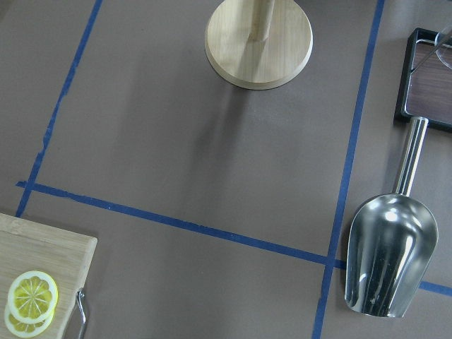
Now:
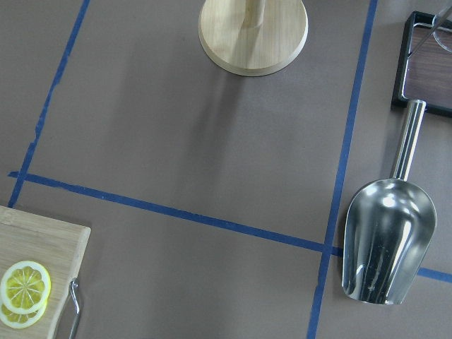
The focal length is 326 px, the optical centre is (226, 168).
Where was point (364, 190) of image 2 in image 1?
[367, 204]
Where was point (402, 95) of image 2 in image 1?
[405, 111]
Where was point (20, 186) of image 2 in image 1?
[27, 196]
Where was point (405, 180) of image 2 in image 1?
[407, 195]
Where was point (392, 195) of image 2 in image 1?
[394, 210]
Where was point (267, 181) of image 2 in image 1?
[271, 194]
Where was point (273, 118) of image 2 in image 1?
[278, 131]
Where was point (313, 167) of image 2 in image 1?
[317, 180]
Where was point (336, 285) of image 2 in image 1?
[339, 297]
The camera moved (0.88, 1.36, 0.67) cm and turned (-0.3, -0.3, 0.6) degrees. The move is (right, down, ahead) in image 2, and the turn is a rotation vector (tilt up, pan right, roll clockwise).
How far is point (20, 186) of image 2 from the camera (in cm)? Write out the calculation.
In image 1: (27, 196)
Lens distortion: small
With the camera's turn undone = (27, 196) rotated by (0.3, 0.3, -0.6) degrees = (30, 196)
Shift in x = 30 − 20 = 10 px
Pixels from centre = 30 − 226 = -196 px
Depth = (focal length × move right − pixels from centre × move ahead) ÷ shift = (326 × 0.88 − (-196) × 0.67) ÷ 10 = (286.88 − (-131.32)) ÷ 10 = 418.2 ÷ 10 = 41.8 cm
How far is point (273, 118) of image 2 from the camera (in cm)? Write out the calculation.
In image 1: (278, 131)
Lens distortion: small
With the camera's turn undone = (278, 131) rotated by (0.3, 0.3, -0.6) degrees = (279, 129)
Shift in y = 129 − 118 = 11 px
Pixels from centre = 129 − 168 = -39 px
Depth = (focal length × move down − pixels from centre × move ahead) ÷ shift = (326 × 1.36 − (-39) × 0.67) ÷ 11 = (443.36 − (-26.13)) ÷ 11 = 469.49 ÷ 11 = 42.7 cm
